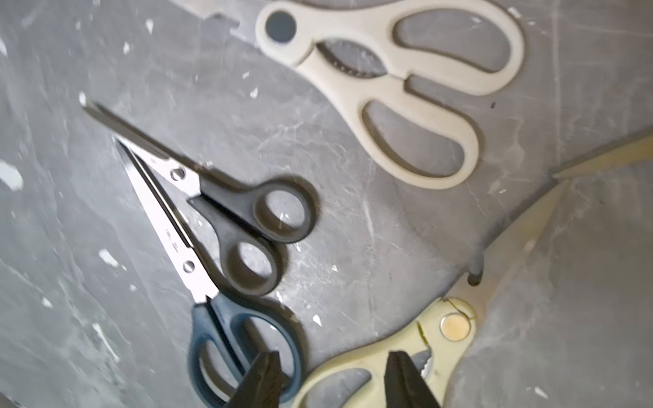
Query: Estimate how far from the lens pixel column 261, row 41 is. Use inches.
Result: about 6.5 inches
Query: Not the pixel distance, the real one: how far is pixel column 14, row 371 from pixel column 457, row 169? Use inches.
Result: about 12.2 inches
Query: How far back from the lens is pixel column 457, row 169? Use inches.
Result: about 6.7 inches
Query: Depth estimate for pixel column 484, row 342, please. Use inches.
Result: about 7.3 inches
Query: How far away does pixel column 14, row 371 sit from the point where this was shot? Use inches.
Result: about 8.7 inches
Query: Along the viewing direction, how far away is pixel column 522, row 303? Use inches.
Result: about 7.1 inches
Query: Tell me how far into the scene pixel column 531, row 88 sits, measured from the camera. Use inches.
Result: about 6.2 inches
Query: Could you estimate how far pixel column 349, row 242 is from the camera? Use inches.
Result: about 7.2 inches
